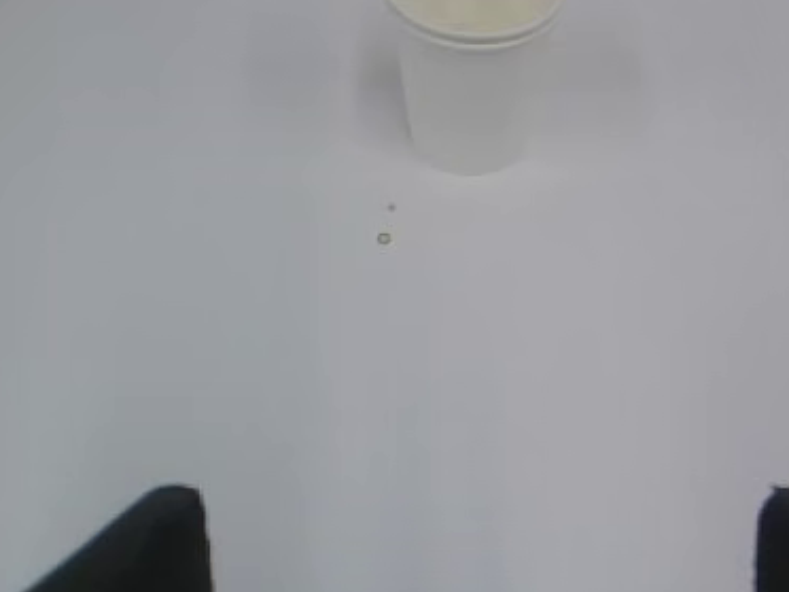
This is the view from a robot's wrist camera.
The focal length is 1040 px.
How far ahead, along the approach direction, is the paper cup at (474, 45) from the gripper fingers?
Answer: Around 325 millimeters
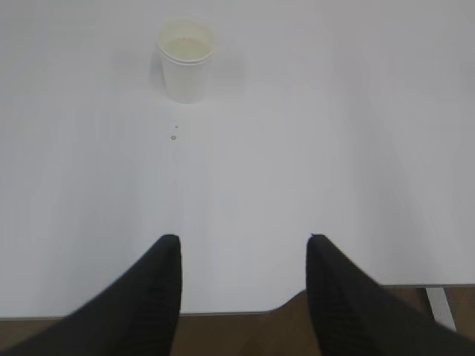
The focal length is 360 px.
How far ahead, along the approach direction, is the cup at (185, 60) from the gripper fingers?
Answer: Around 341 millimeters
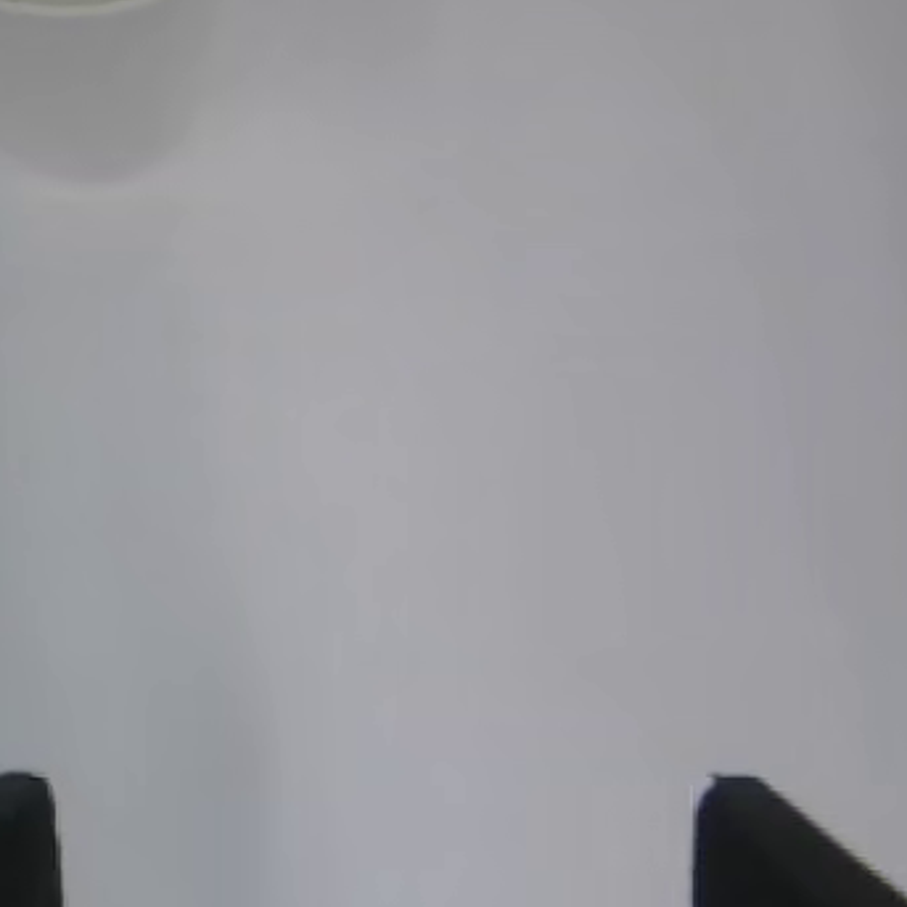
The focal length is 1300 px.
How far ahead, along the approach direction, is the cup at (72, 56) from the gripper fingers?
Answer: Around 196 millimeters
